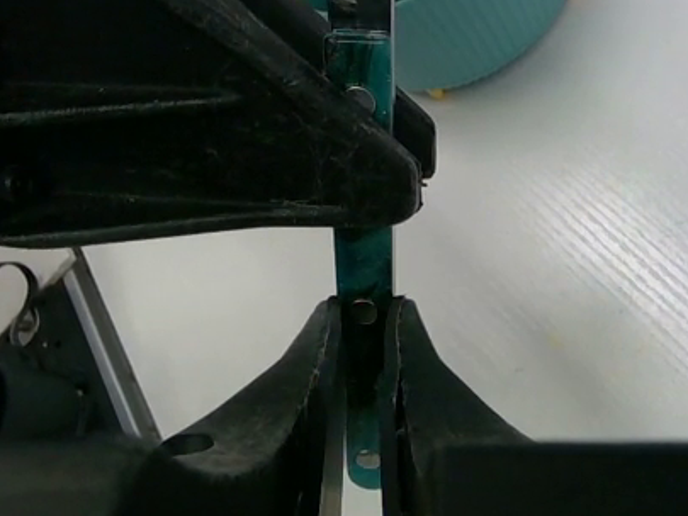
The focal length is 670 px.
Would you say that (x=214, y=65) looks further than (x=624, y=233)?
No

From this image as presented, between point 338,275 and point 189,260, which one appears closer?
point 338,275

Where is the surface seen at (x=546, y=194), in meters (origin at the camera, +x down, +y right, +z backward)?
(-0.031, 0.098, -0.318)

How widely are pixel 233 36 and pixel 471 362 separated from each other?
9.41 inches

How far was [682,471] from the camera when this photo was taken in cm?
3.2

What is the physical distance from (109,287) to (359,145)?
0.39 m

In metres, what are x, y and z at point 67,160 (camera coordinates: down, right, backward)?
(-0.017, -0.047, -0.118)

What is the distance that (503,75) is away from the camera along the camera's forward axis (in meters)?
0.35

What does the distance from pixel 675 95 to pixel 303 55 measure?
0.776ft

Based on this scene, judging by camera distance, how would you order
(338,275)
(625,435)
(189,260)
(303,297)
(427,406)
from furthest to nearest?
(189,260), (303,297), (625,435), (338,275), (427,406)

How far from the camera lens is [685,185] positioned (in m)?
0.28

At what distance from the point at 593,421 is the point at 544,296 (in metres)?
0.06

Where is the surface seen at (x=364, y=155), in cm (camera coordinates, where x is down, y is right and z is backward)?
(-1.8, 0.4, -11.6)

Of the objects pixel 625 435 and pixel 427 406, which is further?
pixel 625 435

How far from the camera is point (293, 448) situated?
0.240 ft

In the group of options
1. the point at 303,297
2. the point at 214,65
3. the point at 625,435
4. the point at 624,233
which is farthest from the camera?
the point at 303,297

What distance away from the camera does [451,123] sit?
1.176 ft

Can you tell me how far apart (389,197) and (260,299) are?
11.06 inches

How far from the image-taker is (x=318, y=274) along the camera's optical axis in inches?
14.83

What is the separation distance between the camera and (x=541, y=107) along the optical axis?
0.33 m

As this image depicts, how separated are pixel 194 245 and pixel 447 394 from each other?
14.19 inches

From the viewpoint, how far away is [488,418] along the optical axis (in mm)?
82

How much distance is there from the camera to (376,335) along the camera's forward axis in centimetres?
12.6
